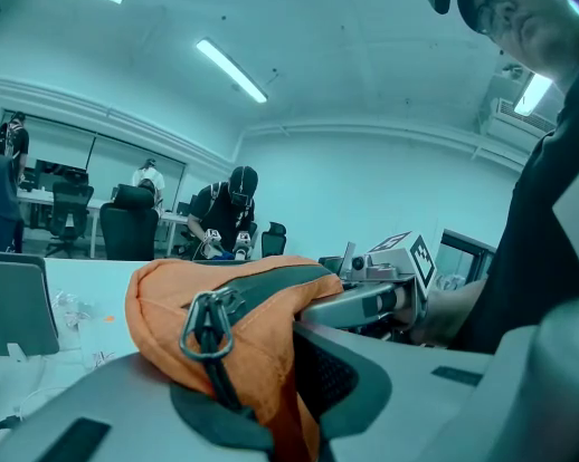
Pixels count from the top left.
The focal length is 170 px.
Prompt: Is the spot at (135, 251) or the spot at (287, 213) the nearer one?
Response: The spot at (135, 251).

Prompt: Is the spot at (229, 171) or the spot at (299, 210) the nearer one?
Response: The spot at (299, 210).

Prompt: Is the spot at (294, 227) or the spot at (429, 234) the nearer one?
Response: The spot at (429, 234).

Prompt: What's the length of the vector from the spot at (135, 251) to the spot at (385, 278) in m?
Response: 1.53 meters.

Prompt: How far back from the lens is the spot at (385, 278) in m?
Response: 0.17 meters.

